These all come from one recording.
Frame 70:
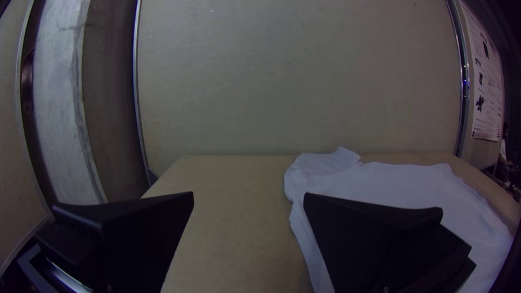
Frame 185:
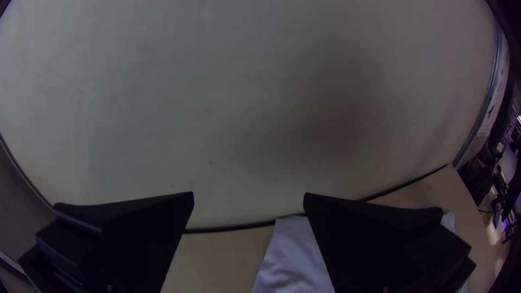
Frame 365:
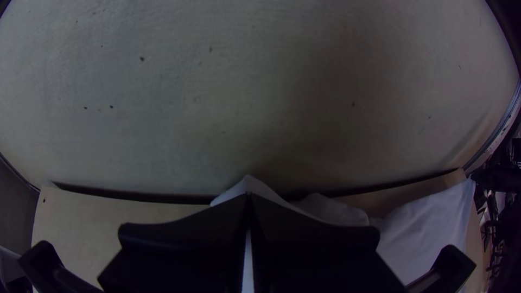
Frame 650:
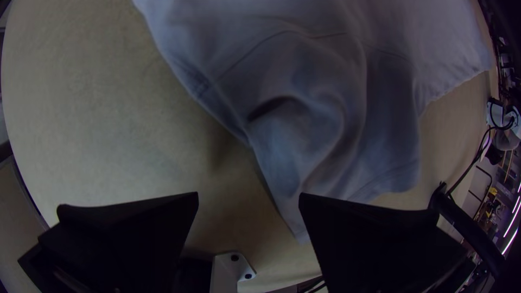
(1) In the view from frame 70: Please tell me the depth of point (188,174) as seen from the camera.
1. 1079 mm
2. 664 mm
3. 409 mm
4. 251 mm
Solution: 3. 409 mm
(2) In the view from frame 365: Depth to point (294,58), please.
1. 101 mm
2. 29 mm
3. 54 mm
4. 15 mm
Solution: 1. 101 mm
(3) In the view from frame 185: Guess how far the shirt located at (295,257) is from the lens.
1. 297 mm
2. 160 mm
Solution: 1. 297 mm
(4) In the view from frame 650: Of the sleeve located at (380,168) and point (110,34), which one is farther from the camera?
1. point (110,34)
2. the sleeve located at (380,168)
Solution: 2. the sleeve located at (380,168)
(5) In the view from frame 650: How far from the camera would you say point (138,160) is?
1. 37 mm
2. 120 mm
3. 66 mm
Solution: 2. 120 mm
